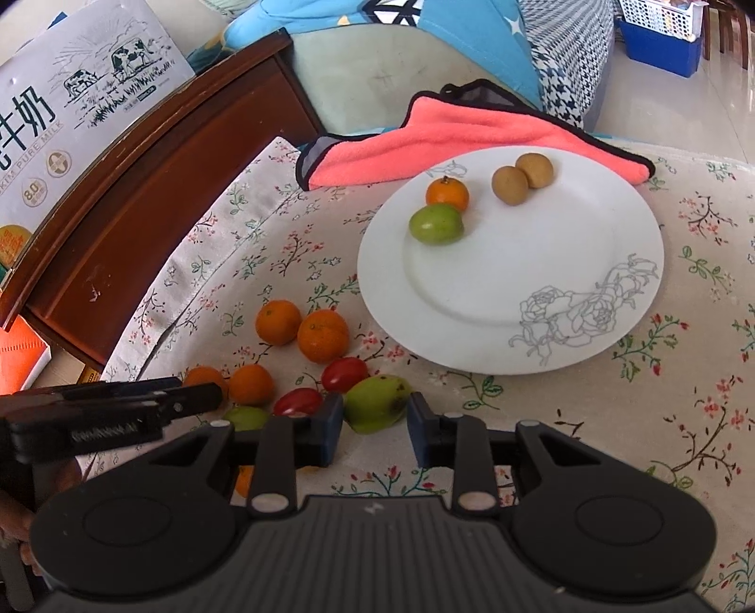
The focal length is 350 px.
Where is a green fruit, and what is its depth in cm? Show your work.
Pixel: (376, 403)
Edge pixels: (368, 378), (387, 427)
Apparent span = √((387 - 368)² + (427 - 378)²) = 53 px
Actual span ≈ 2.2 cm
Distance from the camera = focal length × actual span / apparent span = 350 × 2.2 / 53 = 14.5 cm
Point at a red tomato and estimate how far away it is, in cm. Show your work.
Pixel: (342, 373)
Edge pixels: (324, 387), (362, 360)
Apparent span = √((362 - 324)² + (387 - 360)²) = 47 px
Actual span ≈ 2.6 cm
Distance from the camera = focal length × actual span / apparent span = 350 × 2.6 / 47 = 19.4 cm
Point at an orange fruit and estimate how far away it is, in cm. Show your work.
Pixel: (279, 320)
Edge pixels: (270, 343), (285, 300)
Apparent span = √((285 - 270)² + (343 - 300)²) = 46 px
Actual span ≈ 3.2 cm
Distance from the camera = focal length × actual span / apparent span = 350 × 3.2 / 46 = 24.3 cm
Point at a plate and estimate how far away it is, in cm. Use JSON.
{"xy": [543, 282], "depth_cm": 18.7}
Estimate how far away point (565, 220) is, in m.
0.20
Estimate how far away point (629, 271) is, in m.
0.16
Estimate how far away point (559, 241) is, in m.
0.20
